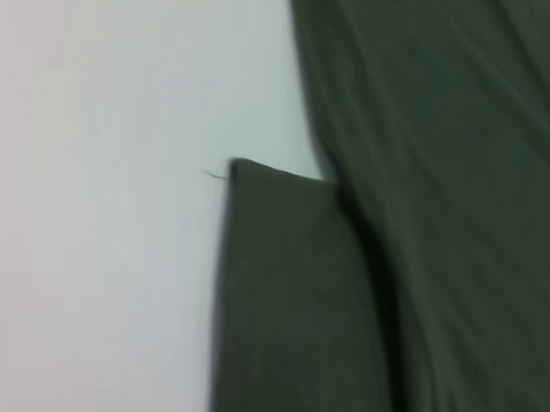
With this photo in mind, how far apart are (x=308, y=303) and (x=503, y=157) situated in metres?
0.212

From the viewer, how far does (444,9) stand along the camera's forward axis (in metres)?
0.505

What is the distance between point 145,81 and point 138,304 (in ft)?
0.354

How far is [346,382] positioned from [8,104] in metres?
0.177

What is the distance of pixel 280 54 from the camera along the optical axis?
0.378 metres

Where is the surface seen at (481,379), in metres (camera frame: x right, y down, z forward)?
(0.101, 0.085, 0.339)

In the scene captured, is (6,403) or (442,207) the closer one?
(6,403)

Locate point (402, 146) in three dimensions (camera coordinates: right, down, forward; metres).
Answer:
(0.073, -0.034, 0.393)

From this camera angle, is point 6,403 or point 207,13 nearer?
point 6,403

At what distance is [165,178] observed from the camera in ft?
0.969

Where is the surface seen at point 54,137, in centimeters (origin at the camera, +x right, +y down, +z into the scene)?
(-8.6, -2.7, 27.5)

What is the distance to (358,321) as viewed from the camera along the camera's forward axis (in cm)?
31.7

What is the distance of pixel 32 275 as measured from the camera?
0.244m

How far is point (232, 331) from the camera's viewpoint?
27.8 cm

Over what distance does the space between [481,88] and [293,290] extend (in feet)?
0.826

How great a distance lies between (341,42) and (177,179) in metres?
0.162

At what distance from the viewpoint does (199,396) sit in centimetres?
25.7

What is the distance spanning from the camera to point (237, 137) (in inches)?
13.00

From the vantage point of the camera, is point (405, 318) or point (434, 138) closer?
point (405, 318)

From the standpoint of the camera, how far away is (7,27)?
288 mm

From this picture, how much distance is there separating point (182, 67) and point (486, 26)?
0.295m

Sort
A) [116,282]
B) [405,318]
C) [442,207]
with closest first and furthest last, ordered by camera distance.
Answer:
1. [116,282]
2. [405,318]
3. [442,207]

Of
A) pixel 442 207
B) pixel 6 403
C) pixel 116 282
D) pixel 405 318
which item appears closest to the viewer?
pixel 6 403
